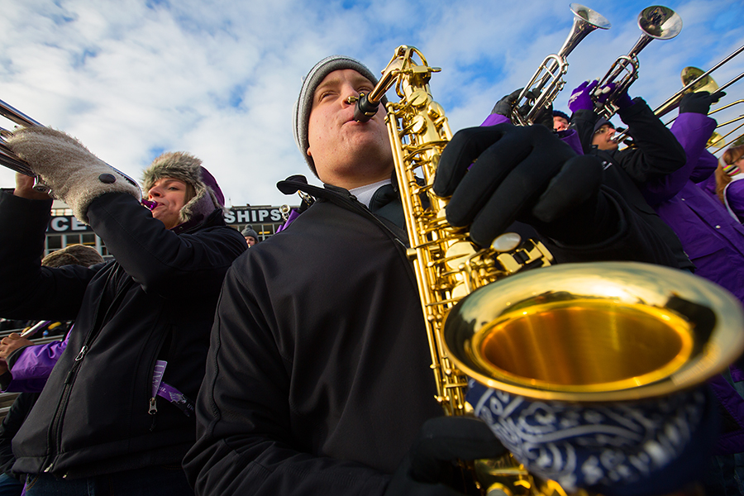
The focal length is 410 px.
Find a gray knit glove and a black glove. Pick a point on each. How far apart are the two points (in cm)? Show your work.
Gray knit glove: pixel (69, 168), depth ≈ 74.3 cm
Black glove: pixel (523, 185), depth ≈ 39.7 cm
Offset in the image plane ≈ 70.2 cm
Depth offset = 74.3 - 39.7 = 34.6 cm
Total distance = √(offset in the image plane² + depth offset²) = √(70.2² + 34.6²) = 78.3 cm
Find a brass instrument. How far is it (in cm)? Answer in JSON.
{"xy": [629, 62], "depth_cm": 128.5}
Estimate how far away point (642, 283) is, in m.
0.356
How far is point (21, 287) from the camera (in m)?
0.793
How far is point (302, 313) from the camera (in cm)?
53.7
